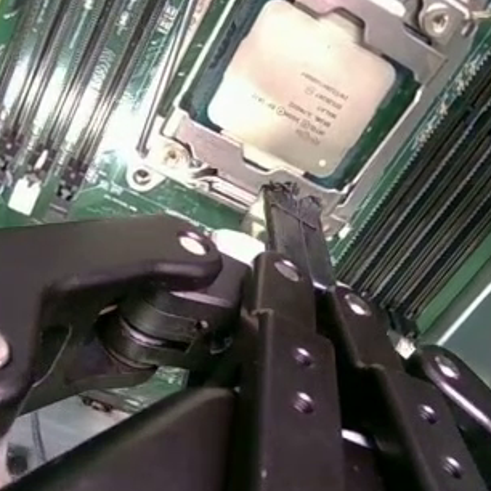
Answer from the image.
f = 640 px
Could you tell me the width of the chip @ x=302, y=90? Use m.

0.043 m

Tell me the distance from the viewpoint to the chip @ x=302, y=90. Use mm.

178 mm

